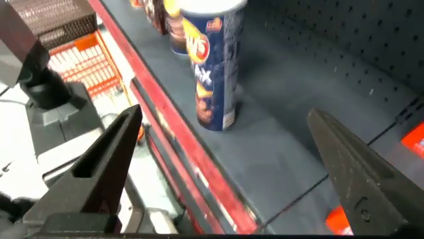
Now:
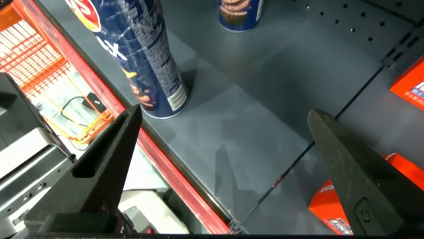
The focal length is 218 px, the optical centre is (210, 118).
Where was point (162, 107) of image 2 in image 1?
[217, 122]
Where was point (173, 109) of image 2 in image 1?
[223, 127]
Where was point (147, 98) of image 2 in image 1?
[209, 113]
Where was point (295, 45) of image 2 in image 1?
[323, 95]
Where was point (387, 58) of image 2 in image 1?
[400, 116]
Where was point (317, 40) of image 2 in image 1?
[341, 94]
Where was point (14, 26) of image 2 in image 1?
[90, 48]
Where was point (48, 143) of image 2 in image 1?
hidden
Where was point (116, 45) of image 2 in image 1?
[209, 72]
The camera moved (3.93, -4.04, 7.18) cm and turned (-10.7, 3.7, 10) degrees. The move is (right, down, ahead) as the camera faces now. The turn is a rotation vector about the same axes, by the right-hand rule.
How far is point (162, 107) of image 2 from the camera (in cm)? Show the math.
In image 1: (217, 122)
Lens distortion: small
Corrected for the turn = (217, 122) rotated by (10.7, -3.7, -10) degrees = (200, 81)
Disparity in x = 200 - 162 = 38 px
Pixels from centre = 200 - 210 = -10 px
Depth = (focal length · move right - pixels from centre · move ahead) / disparity = (218 · 3.93 - (-10) · 7.18) / 38 = (856.74 - (-71.8)) / 38 = 928.54 / 38 = 24.4 cm
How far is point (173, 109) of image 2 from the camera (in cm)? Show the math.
In image 1: (223, 127)
Lens distortion: small
Corrected for the turn = (223, 127) rotated by (10.7, -3.7, -10) degrees = (207, 85)
Disparity in x = 207 - 173 = 34 px
Pixels from centre = 207 - 210 = -3 px
Depth = (focal length · move right - pixels from centre · move ahead) / disparity = (218 · 3.93 - (-3) · 7.18) / 34 = (856.74 - (-21.54)) / 34 = 878.28 / 34 = 25.8 cm
